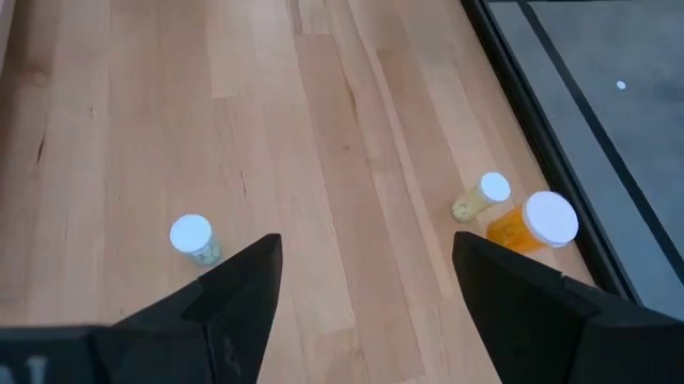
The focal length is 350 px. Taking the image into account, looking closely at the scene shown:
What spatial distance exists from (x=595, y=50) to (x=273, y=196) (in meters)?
2.291

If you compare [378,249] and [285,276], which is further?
[378,249]

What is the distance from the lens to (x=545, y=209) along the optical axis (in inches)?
11.24

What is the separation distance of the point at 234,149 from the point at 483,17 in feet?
1.182

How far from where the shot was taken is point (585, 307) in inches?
2.43

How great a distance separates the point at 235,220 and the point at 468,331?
22.7 centimetres

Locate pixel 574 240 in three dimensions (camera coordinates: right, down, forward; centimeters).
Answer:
(24.0, 5.2, 35.3)

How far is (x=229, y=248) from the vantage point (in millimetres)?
292

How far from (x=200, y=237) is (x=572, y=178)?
368 mm

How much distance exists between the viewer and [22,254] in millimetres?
264

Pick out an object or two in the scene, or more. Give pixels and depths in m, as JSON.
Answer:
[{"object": "small yellowish bottle", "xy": [482, 196], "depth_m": 0.294}, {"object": "small green bottle", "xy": [193, 239], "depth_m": 0.231}, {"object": "larger orange bottle", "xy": [530, 223], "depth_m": 0.278}]

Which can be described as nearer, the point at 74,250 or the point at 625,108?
the point at 74,250

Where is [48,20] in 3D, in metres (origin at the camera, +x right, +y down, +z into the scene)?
(-0.303, -0.175, 0.349)

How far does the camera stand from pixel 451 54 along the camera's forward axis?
42.9 centimetres

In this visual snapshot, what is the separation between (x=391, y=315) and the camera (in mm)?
294

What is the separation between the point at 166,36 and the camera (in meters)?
0.367

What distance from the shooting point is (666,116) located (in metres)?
1.763
